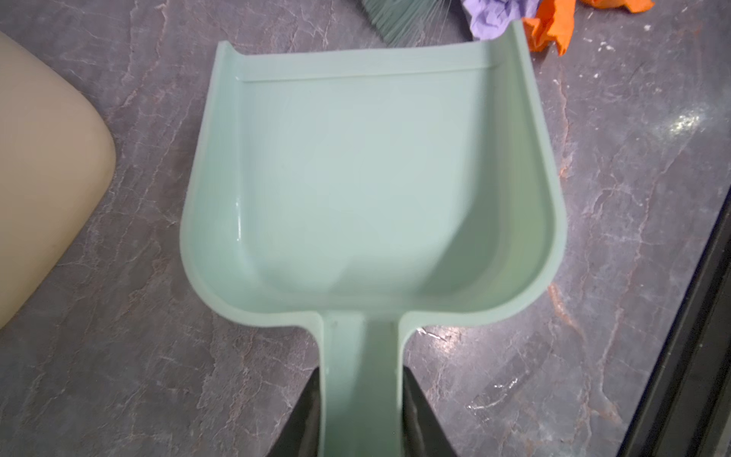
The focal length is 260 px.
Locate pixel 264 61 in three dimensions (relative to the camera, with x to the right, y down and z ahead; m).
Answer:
(-0.051, -0.083, 0.133)

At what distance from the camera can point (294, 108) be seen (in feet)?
0.43

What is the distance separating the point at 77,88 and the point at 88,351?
17.0 cm

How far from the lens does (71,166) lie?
147 millimetres

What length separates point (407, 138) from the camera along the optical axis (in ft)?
0.41

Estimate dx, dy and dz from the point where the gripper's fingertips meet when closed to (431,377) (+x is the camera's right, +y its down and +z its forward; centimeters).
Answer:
(4.8, 4.3, 8.3)

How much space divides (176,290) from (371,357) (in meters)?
0.16

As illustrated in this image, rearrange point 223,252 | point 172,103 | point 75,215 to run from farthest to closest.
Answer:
1. point 172,103
2. point 75,215
3. point 223,252

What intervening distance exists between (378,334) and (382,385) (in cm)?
1.3

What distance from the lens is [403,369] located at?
0.08m

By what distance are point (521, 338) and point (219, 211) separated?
206 millimetres

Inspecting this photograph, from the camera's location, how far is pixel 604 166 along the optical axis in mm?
198

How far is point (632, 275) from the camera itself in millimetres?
192

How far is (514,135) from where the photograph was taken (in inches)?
4.42

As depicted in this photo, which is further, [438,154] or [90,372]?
[90,372]

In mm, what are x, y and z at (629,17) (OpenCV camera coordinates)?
(220, -166, 211)

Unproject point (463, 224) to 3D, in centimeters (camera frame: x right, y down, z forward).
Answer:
(4.6, -0.3, 11.7)

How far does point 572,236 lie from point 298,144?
0.20 metres

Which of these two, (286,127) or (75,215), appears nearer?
(286,127)

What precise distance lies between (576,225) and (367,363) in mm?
200

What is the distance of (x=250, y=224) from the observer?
123mm

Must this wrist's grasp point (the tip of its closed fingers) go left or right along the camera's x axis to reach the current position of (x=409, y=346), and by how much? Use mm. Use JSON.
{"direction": "right", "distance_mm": 33}

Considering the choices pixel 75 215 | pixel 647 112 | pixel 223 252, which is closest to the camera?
pixel 223 252

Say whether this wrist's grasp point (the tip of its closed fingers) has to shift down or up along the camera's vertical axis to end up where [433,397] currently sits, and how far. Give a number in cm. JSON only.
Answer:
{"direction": "down", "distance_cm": 5.5}

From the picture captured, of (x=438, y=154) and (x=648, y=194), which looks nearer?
(x=438, y=154)

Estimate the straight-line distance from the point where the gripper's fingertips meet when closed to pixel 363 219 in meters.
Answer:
0.06

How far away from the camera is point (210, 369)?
0.17 metres
